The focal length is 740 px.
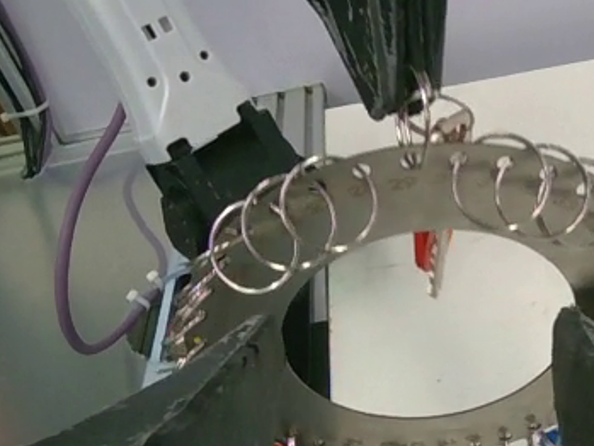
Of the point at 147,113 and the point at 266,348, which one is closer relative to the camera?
the point at 266,348

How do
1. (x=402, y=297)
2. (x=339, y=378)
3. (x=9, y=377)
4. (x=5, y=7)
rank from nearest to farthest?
(x=339, y=378), (x=402, y=297), (x=9, y=377), (x=5, y=7)

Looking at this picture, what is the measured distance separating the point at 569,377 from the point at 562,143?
513mm

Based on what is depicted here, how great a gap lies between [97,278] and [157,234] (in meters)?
0.06

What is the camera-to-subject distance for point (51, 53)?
0.77 metres

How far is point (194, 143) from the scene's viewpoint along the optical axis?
0.45 meters

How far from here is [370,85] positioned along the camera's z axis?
0.515ft

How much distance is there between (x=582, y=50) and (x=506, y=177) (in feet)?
2.25

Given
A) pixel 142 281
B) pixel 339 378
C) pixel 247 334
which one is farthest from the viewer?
pixel 142 281

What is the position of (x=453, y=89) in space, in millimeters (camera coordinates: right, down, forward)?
(156, -132, 713)

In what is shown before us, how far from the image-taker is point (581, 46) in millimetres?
756

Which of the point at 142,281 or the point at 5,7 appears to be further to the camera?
the point at 5,7

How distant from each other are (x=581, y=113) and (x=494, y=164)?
523mm

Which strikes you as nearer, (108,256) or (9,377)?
(9,377)

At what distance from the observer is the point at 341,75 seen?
77.7 centimetres

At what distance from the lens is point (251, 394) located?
120mm

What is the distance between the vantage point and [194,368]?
11.4 cm

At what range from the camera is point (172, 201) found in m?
0.45

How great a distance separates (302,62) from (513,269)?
36.6 centimetres

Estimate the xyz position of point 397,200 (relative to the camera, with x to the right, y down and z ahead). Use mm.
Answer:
(22, -5, 155)

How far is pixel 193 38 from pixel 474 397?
267mm

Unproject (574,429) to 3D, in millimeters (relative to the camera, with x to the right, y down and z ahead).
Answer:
(47, 35, 118)

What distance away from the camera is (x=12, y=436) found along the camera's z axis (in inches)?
20.02
